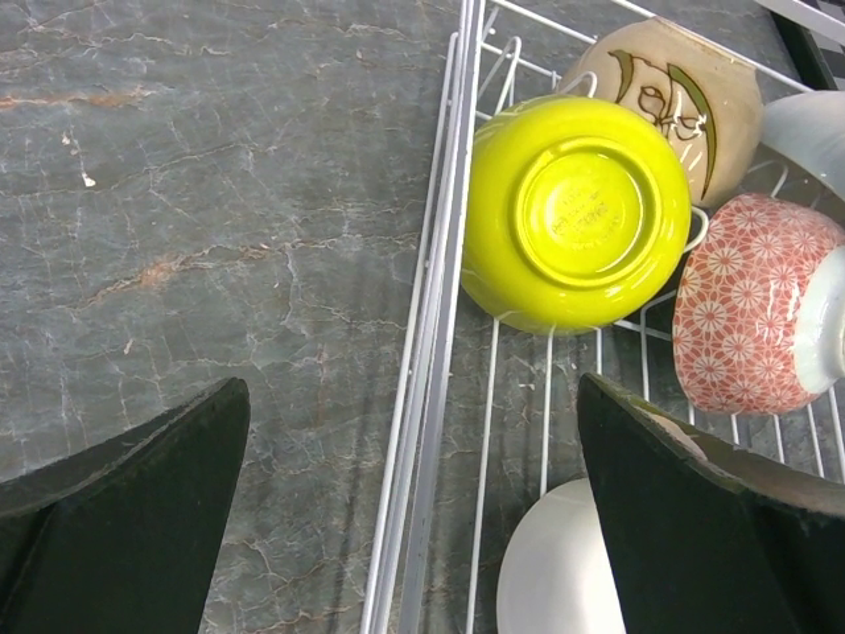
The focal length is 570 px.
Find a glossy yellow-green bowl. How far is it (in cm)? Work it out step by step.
Position in the image: (578, 197)
Edges: (568, 333), (589, 99)
Span in pixels = √((589 - 568)² + (333 - 99)²) = 235 px
Real span ≈ 9.6 cm
Depth = focal length · real span / span in pixels = 570 · 9.6 / 235 = 23.3 cm
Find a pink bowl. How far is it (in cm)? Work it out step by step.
Position in the image: (784, 307)
Edges: (754, 412), (809, 210)
Span in pixels = √((809 - 754)² + (412 - 210)²) = 209 px
Real span ≈ 9.6 cm
Depth = focal length · real span / span in pixels = 570 · 9.6 / 209 = 26.2 cm
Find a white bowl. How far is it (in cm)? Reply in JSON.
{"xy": [559, 597], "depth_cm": 20.3}
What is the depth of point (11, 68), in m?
0.274
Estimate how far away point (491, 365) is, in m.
0.298
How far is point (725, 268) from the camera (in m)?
0.253
